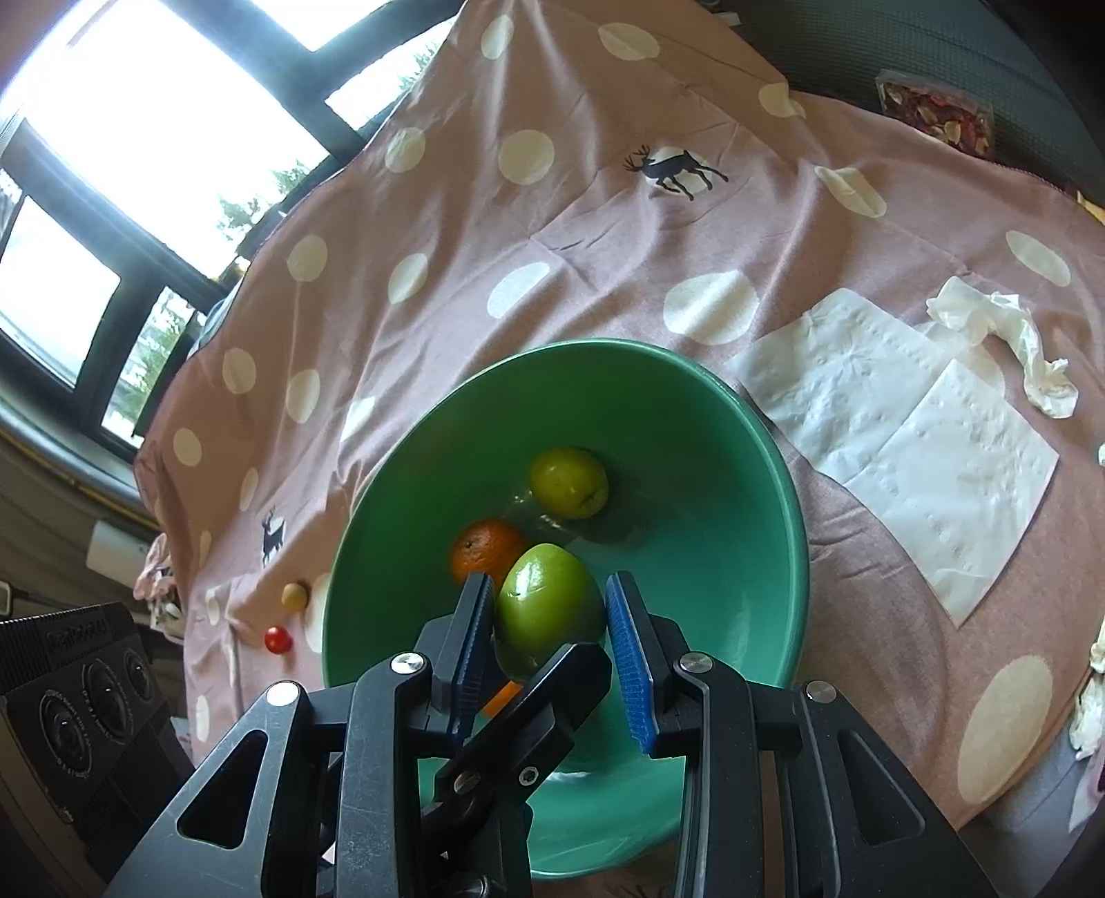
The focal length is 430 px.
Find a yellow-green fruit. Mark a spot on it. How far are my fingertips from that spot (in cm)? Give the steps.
Where the fingertips would meet: pixel (554, 591), depth ≈ 12.9 cm
Yellow-green fruit: pixel (569, 481), depth ≈ 20.1 cm
Ahead = object depth - fingertip depth = 20.1 - 12.9 = 7.2 cm
Right of the fingertips ≈ 0.7 cm
Down from the fingertips ≈ -3.3 cm
Total distance = sqrt(ahead^2 + right^2 + down^2) = sqrt(7.2^2 + 0.7^2 + (-3.3)^2) = 8.0 cm
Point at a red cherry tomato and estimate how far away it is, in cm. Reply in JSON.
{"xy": [277, 640], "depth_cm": 31.3}
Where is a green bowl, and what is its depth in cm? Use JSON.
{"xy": [752, 442], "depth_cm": 11.1}
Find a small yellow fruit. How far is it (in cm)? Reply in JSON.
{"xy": [294, 595], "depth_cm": 32.3}
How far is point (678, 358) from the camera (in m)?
0.135
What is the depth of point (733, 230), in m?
0.268
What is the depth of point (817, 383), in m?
0.184
